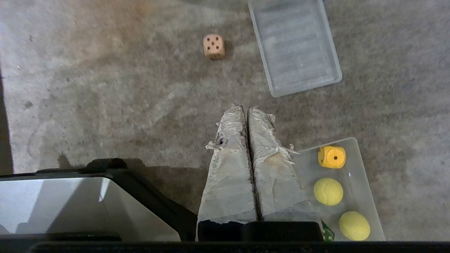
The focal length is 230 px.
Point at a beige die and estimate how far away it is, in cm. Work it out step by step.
Position in the image: (214, 46)
Endpoints: (212, 34), (215, 59)
Size in the image = √((215 - 212)² + (59 - 34)²) = 25 px
Actual size ≈ 6.1 cm
Distance = focal length · actual size / size in the image = 230 · 6.1 / 25 = 56.1 cm
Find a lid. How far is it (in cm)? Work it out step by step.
Position in the image: (295, 46)
Endpoints: (259, 50), (331, 32)
Size in the image = √((331 - 259)² + (50 - 32)²) = 74 px
Actual size ≈ 18.9 cm
Distance = focal length · actual size / size in the image = 230 · 18.9 / 74 = 58.7 cm
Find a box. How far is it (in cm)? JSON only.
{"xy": [355, 165], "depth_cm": 53.0}
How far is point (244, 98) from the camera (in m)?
0.600
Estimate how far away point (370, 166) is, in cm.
57.4
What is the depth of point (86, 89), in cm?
63.6
